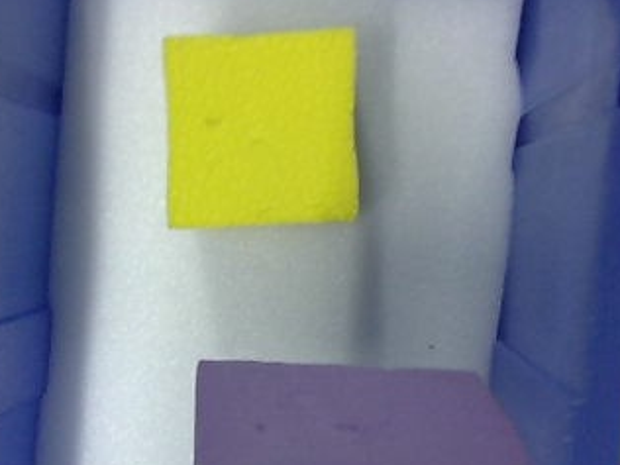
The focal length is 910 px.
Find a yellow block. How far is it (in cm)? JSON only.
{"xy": [259, 104], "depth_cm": 27.5}
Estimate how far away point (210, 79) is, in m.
0.28
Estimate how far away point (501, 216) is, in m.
0.34
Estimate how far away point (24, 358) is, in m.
0.32
